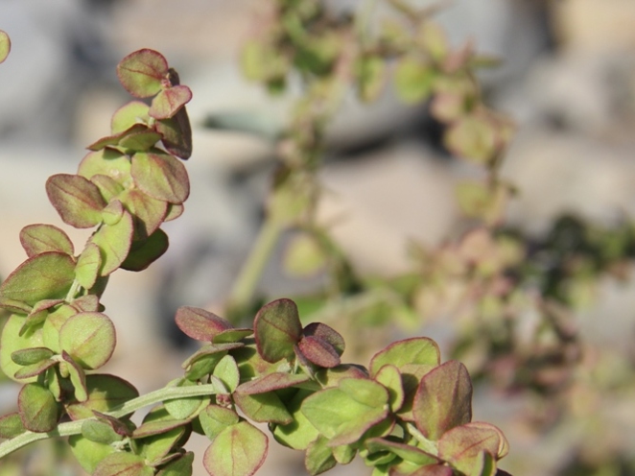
Query: Wider than 0.04 m? I mean the rock at (x=388, y=205).
Result: yes
Query: In this picture, how far from the camera is the reddish-tinged leaf at (x=39, y=278) (metres)?
Result: 0.218 m from the camera.
